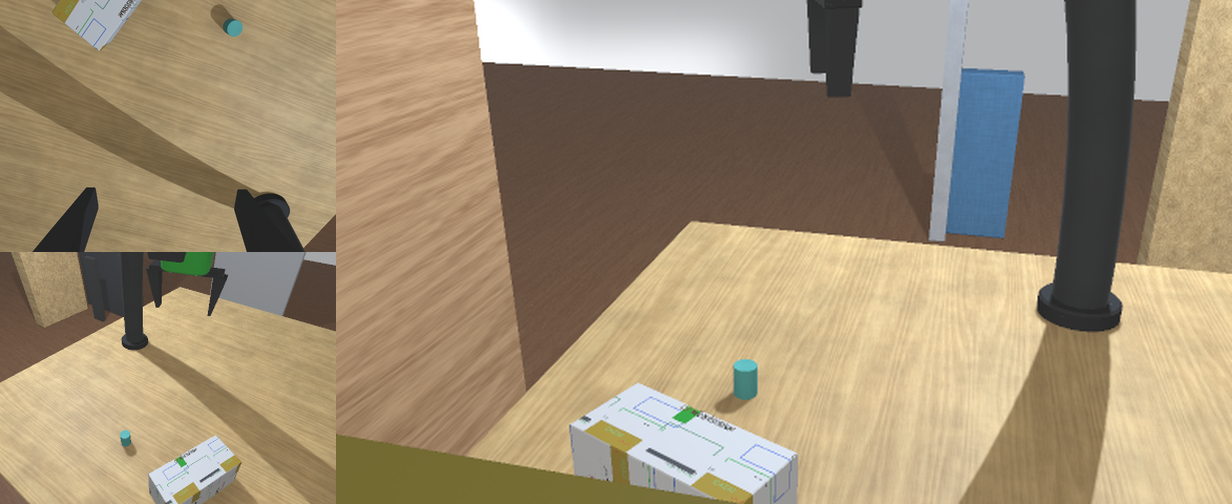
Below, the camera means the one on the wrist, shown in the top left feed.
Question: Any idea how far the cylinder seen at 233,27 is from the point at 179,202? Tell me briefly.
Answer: About 37.3 centimetres.

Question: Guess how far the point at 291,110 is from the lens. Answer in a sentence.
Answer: Its depth is about 44.4 centimetres.

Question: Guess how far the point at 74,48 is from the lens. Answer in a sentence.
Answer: Its depth is about 39.1 centimetres.

